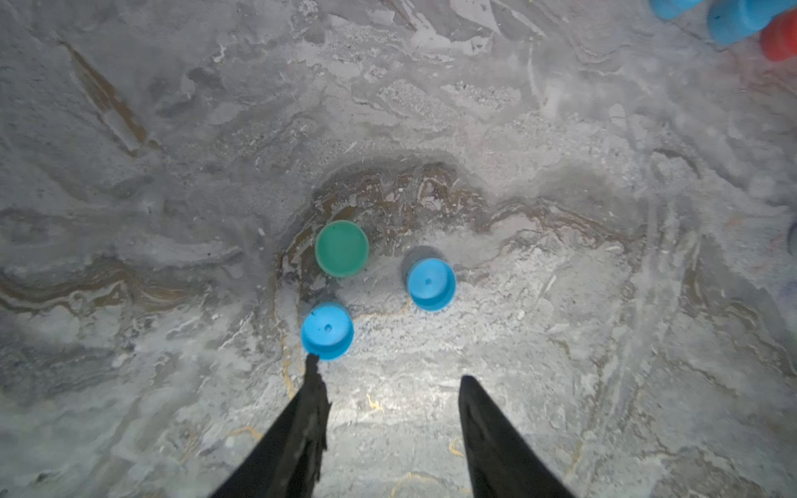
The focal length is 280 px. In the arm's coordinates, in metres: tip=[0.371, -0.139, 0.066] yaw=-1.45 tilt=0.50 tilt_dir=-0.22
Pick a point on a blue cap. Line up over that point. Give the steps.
Blue cap: at (328, 327)
Where the gripper would land: (374, 334)
Gap right in the picture: about -0.023 m
Gap up in the picture: about 0.006 m
Picture right, in the arm's axes = (cos(yaw), sin(yaw)) = (cos(-1.45), sin(-1.45)) = (0.121, -0.993)
Picture up, in the arm's axes = (-sin(yaw), cos(yaw)) = (0.993, 0.121)
Move = gap right * picture right + gap up * picture up = -0.023 * (0.121, -0.993) + 0.006 * (0.993, 0.121) = (0.003, 0.024) m
Target = tip + move = (0.371, -0.139) + (0.003, 0.024) = (0.374, -0.115) m
Length of the move = sqrt(0.003^2 + 0.024^2) = 0.024 m
Already lined up (within 0.02 m)? 0.024 >= 0.02, so no
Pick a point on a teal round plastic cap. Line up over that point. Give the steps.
Teal round plastic cap: at (341, 242)
Where the gripper would land: (374, 334)
Gap right in the picture: about -0.017 m
Gap up in the picture: about 0.046 m
Picture right, in the arm's axes = (cos(yaw), sin(yaw)) = (cos(-1.45), sin(-1.45)) = (0.121, -0.993)
Picture up, in the arm's axes = (-sin(yaw), cos(yaw)) = (0.993, 0.121)
Move = gap right * picture right + gap up * picture up = -0.017 * (0.121, -0.993) + 0.046 * (0.993, 0.121) = (0.044, 0.022) m
Target = tip + move = (0.371, -0.139) + (0.044, 0.022) = (0.415, -0.117) m
Length of the move = sqrt(0.044^2 + 0.022^2) = 0.049 m
Already lined up (within 0.02 m)? 0.049 >= 0.02, so no
